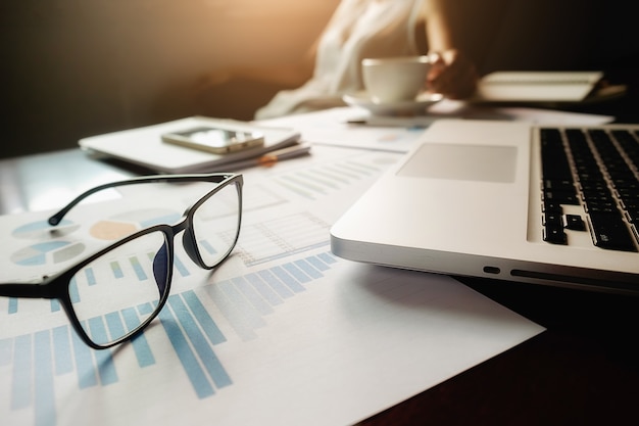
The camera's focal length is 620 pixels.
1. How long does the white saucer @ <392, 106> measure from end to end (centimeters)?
13.5 centimeters end to end.
